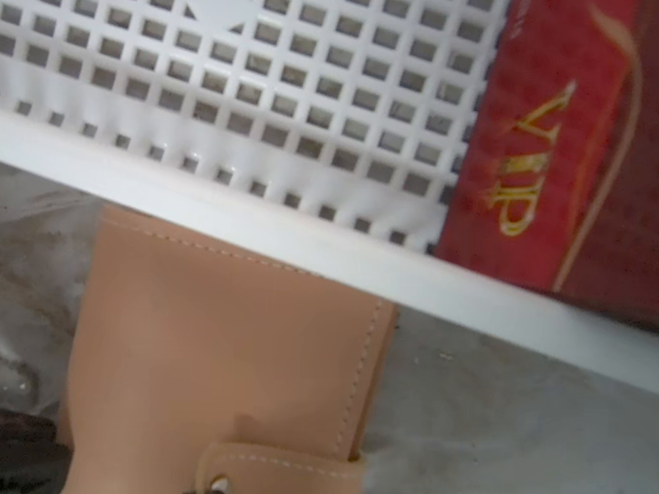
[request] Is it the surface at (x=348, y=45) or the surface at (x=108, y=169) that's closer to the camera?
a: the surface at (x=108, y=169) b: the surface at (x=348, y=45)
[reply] a: the surface at (x=108, y=169)
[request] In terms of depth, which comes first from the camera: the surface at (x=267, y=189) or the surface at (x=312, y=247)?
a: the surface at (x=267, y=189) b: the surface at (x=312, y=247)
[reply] b: the surface at (x=312, y=247)
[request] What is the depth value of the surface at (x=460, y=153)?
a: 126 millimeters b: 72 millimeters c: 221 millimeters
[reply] a: 126 millimeters
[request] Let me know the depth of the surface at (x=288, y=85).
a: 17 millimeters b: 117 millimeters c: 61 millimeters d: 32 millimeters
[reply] b: 117 millimeters
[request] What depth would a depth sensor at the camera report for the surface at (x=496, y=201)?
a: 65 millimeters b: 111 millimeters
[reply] b: 111 millimeters
